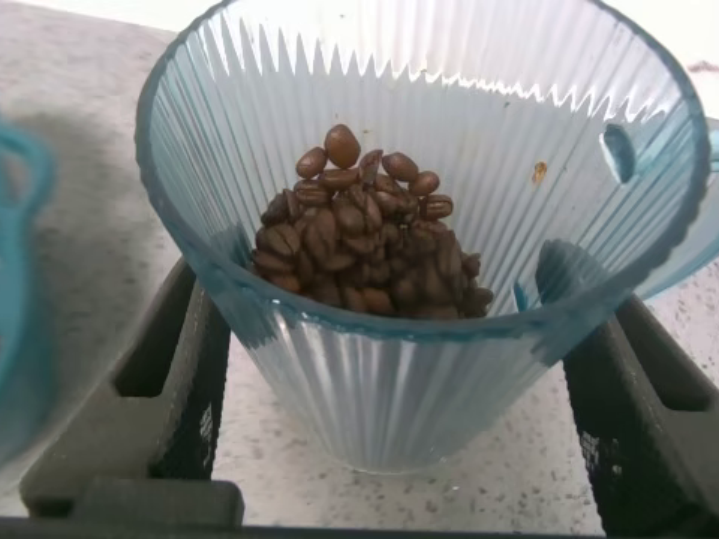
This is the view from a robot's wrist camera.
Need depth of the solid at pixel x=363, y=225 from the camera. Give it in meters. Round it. 0.12 meters
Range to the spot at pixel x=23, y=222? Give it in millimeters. 165 millimeters
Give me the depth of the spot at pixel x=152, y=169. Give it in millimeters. 77 millimeters
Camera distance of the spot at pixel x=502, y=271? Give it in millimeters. 141 millimeters
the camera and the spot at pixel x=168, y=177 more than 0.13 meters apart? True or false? false
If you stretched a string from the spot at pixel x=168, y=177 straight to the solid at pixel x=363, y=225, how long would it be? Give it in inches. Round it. 2 inches
